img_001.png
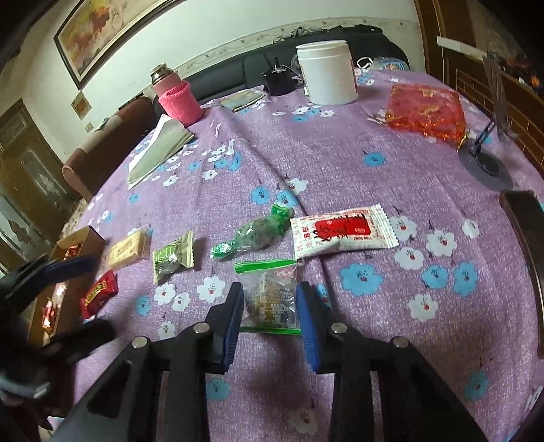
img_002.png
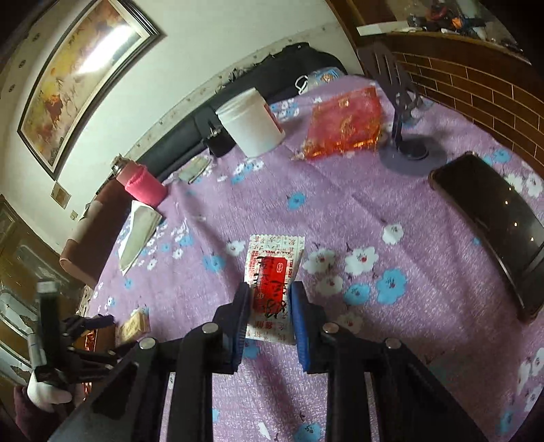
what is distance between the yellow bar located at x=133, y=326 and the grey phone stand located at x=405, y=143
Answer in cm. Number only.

42.9

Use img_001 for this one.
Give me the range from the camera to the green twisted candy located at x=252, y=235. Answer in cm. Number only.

15.4

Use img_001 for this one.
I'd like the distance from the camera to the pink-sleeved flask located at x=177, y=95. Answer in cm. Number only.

36.3

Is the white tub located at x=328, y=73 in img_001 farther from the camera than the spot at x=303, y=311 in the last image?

yes

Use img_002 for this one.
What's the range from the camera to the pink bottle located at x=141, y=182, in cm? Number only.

45.6

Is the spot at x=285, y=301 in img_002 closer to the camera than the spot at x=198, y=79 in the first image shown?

yes

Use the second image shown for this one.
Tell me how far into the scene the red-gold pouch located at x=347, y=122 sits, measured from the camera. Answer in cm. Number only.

23.7

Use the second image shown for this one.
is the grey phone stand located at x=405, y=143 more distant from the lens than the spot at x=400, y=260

yes

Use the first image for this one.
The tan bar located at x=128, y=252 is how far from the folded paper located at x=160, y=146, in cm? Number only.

23.5

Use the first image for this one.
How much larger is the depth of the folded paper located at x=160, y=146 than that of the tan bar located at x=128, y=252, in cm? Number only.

13.4

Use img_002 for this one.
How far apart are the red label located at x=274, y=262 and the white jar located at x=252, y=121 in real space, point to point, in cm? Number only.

26.0

